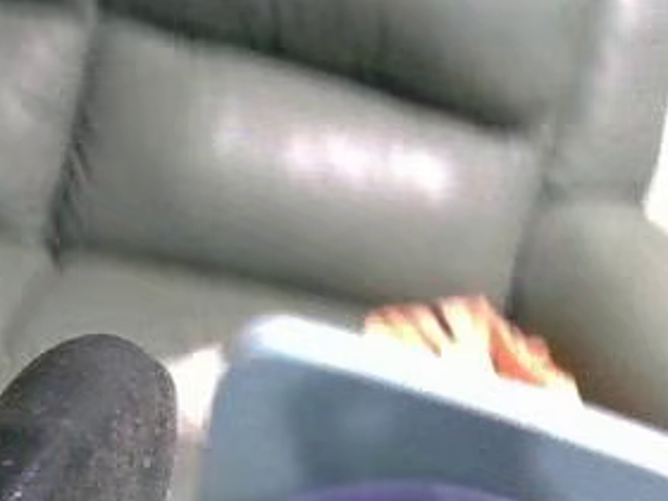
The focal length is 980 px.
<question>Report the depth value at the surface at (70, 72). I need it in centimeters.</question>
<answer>99.6 cm.</answer>
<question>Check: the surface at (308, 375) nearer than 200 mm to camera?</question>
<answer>Nope.</answer>
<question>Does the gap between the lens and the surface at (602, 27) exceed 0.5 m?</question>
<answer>Yep.</answer>
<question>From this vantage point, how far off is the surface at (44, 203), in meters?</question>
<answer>0.979 m.</answer>
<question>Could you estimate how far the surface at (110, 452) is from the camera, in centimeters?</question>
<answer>8.3 cm.</answer>
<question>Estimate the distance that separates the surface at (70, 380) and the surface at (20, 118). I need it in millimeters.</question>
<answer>937 mm.</answer>
